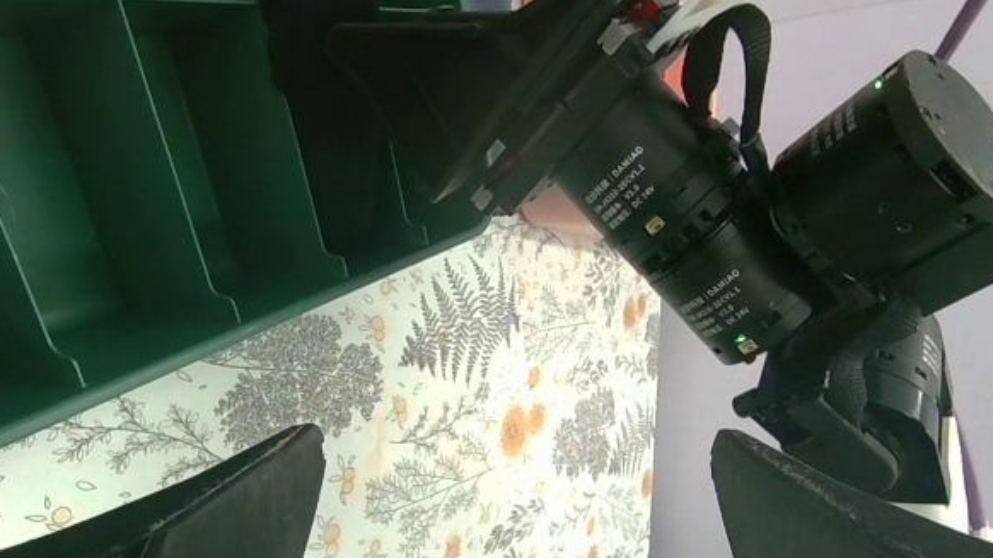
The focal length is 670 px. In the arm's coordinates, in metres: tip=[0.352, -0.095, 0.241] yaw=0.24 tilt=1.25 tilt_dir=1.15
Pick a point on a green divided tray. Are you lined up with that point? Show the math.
Green divided tray: at (154, 226)
Spot straight below the gripper: (23, 396)
Gap right in the picture: about 0.023 m
Gap up in the picture: about 0.065 m
Picture right, in the arm's axes = (cos(yaw), sin(yaw)) = (cos(0.24), sin(0.24)) = (0.971, 0.238)
Picture up, in the arm's axes = (-sin(yaw), cos(yaw)) = (-0.238, 0.971)
Move = gap right * picture right + gap up * picture up = 0.023 * (0.971, 0.238) + 0.065 * (-0.238, 0.971) = (0.007, 0.069) m
Target = tip + move = (0.352, -0.095) + (0.007, 0.069) = (0.359, -0.026) m
Length of the move = sqrt(0.007^2 + 0.069^2) = 0.069 m
Lined up (within 0.02 m)? 0.069 >= 0.02, so no
